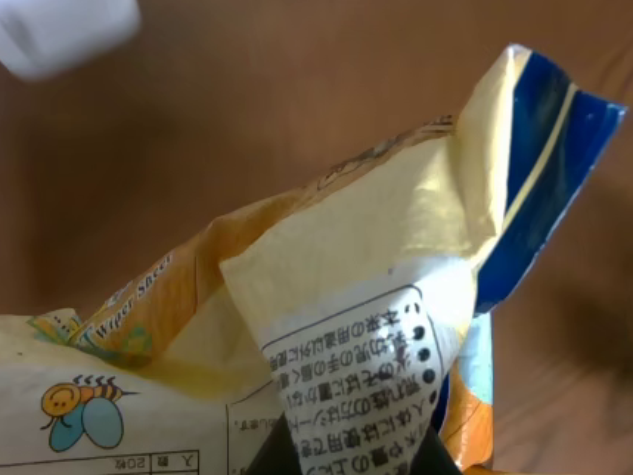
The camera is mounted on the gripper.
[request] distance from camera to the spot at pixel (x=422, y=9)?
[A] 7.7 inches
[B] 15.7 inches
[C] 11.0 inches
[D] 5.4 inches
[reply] [B]
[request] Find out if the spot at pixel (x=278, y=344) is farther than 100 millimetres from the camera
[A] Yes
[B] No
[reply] [B]
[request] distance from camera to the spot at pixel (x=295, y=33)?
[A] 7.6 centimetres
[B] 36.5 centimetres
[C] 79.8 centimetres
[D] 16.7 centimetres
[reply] [B]
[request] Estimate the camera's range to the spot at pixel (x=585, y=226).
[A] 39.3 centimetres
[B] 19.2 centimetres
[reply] [A]
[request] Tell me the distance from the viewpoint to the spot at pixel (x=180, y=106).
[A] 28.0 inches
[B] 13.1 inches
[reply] [B]
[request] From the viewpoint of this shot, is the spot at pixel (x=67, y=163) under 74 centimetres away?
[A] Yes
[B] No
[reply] [A]
